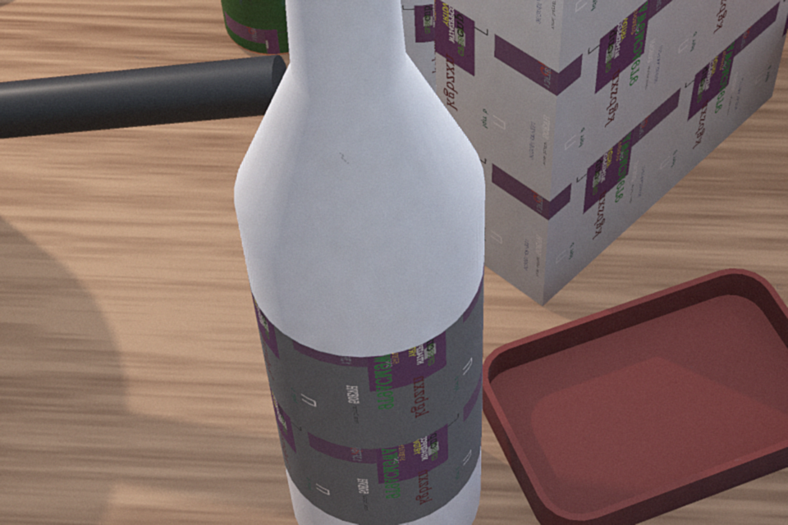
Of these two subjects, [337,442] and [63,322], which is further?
[63,322]

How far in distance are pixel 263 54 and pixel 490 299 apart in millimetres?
188

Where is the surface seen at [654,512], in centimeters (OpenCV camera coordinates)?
(10.2, 9.8, 57.7)

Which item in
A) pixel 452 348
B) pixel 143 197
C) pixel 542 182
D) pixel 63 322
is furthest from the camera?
pixel 143 197

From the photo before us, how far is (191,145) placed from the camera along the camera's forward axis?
0.71 meters

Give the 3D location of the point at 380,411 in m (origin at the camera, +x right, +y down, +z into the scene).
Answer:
(-0.004, 0.048, 0.477)

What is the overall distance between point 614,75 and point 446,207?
0.17 meters

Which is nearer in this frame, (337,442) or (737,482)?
(337,442)

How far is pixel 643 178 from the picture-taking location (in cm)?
65.0

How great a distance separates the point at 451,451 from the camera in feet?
1.70

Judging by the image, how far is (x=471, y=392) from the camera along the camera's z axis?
505 millimetres

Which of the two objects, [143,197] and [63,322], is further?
[143,197]

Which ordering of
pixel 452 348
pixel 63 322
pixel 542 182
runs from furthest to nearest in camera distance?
pixel 63 322
pixel 542 182
pixel 452 348

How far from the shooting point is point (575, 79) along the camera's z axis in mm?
545

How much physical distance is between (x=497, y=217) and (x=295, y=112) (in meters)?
0.23

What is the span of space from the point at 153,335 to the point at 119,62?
6.84 inches

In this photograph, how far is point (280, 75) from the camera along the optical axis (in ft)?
1.79

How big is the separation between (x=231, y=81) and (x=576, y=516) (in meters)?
0.21

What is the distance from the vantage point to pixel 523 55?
541 mm

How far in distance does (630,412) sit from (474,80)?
0.15 metres

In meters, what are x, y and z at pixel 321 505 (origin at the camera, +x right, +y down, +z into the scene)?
(-0.027, 0.089, 0.540)

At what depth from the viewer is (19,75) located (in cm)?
74.6

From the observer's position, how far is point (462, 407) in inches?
19.79
